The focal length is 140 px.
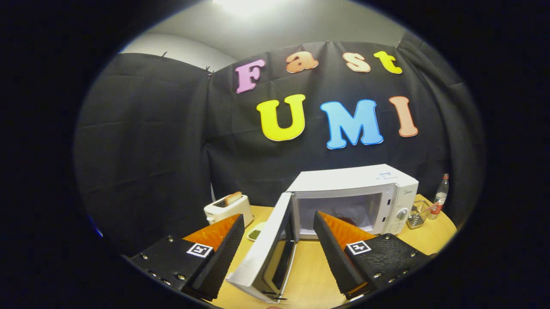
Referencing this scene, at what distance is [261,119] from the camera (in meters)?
0.86

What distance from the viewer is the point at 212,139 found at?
3.040ft

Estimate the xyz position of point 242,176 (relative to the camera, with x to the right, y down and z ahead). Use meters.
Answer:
(-0.241, 0.122, 0.904)

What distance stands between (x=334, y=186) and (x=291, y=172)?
46.8cm

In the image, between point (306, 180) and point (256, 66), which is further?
point (256, 66)

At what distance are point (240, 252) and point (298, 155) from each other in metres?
0.64

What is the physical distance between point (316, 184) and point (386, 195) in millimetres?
220

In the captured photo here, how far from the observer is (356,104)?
0.67m

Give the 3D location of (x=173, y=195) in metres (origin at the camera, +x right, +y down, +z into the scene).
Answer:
(-0.647, 0.247, 0.663)

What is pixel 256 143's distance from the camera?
2.831ft

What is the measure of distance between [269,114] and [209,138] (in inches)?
18.68

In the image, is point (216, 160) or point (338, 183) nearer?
point (338, 183)

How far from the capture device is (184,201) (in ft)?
2.38

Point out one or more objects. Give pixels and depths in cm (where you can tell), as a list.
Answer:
- open door (268, 251)
- microwave (365, 197)
- toaster (229, 209): 48.3 cm

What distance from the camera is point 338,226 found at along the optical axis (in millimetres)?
112

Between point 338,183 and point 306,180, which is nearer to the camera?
point 338,183

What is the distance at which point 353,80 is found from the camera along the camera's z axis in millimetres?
643

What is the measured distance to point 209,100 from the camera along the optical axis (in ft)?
3.00
